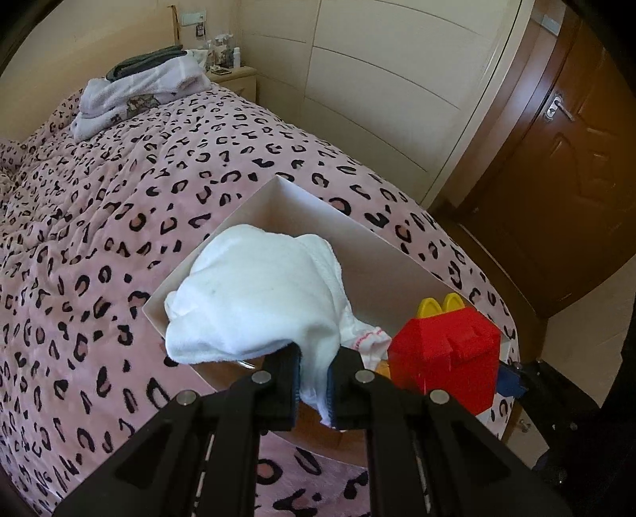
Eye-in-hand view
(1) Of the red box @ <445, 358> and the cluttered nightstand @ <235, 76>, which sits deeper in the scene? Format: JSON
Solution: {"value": "cluttered nightstand"}
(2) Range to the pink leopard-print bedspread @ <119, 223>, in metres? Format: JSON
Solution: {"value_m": 0.298}
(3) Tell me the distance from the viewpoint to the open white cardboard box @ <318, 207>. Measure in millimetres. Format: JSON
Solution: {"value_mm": 133}
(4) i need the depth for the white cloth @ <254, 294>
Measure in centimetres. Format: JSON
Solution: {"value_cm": 9.1}
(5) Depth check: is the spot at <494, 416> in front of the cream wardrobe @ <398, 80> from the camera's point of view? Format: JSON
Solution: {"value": true}
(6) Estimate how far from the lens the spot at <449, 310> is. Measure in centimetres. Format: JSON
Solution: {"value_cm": 11.3}
